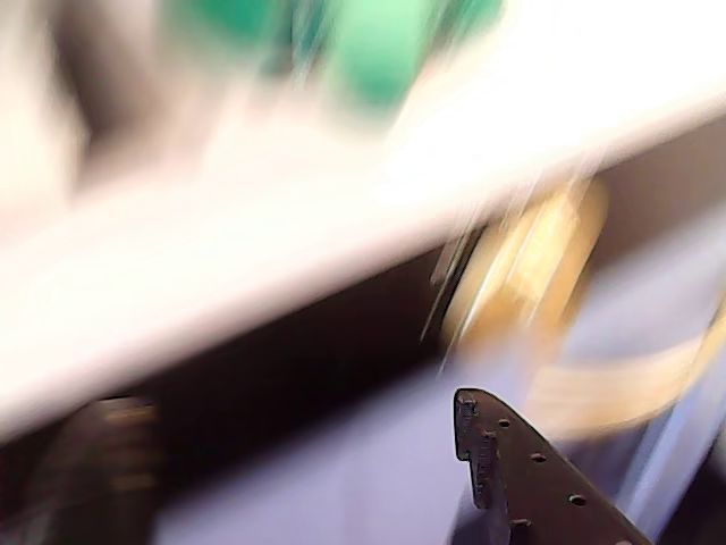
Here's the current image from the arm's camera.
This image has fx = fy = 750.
In three-dimensional space, how far apart are the spot at column 255, row 351 and the spot at column 296, row 312? Use centimetres. Answer in JSON.
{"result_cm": 1.7}

Distance of the spot at column 176, row 351 from the lens? Use centimetres. Answer in JSON.
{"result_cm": 21.1}

What's the distance to the spot at column 296, row 312 from the camera position? Use centimetres. Answer in JSON.
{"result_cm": 22.5}

what depth is the spot at column 255, row 351 at
Use centimetres. Answer in JSON.
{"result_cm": 22.3}

